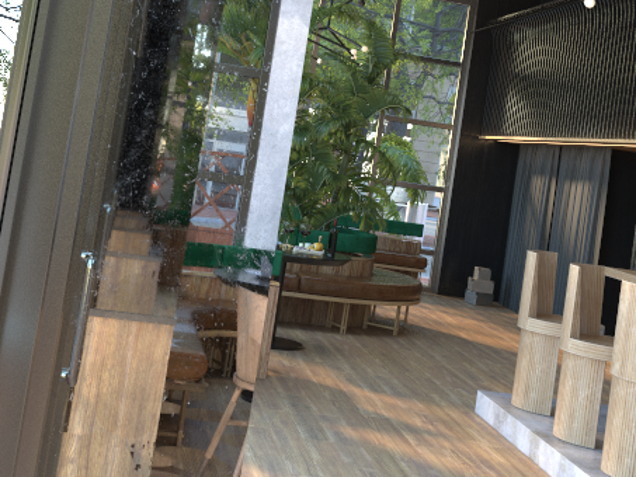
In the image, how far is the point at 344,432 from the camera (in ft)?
23.8

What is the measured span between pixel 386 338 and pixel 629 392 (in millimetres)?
5050

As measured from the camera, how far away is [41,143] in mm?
1607

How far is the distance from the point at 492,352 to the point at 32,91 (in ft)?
33.0

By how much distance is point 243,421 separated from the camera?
8.16 ft

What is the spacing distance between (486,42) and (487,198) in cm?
199

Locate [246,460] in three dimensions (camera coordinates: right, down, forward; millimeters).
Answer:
(-341, 1071, 6331)

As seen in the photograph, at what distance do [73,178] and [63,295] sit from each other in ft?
0.70

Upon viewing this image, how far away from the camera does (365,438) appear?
23.6ft

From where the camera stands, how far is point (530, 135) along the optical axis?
45.3ft

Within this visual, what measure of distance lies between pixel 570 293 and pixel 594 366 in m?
0.42

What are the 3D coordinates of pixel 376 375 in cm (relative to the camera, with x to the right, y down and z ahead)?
(44, 98, 931)

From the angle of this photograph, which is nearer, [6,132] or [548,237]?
[6,132]

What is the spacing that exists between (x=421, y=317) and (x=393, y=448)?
6.23m

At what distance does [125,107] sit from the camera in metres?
2.40

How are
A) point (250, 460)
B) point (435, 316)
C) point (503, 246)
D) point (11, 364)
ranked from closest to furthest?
point (11, 364) < point (250, 460) < point (435, 316) < point (503, 246)

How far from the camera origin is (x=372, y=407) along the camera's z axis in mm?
8096

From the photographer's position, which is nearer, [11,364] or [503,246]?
[11,364]

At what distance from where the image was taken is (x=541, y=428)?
740cm

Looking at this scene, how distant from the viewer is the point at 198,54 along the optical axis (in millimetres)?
2412

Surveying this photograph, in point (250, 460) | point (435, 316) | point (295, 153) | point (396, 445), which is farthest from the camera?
point (435, 316)

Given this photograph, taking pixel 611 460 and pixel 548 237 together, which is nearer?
pixel 611 460

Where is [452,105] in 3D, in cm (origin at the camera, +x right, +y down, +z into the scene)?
(174, -170, 1597)
